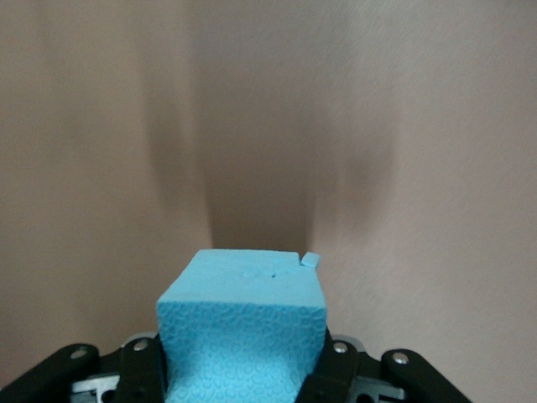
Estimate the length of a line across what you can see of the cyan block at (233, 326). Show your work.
True size ≈ 5.5 cm
Opposite edges: (159, 326), (325, 326)
Apparent size = 325 - 159 = 166 px
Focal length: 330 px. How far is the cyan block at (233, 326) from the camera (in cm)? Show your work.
Depth = focal length × true size / apparent size = 330 × 5.5 / 166 = 10.9 cm
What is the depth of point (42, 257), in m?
0.24
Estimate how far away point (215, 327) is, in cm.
10.9
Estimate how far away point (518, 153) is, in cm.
16.6
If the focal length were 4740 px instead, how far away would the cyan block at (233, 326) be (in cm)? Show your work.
Depth = focal length × true size / apparent size = 4740 × 5.5 / 166 = 157.0 cm
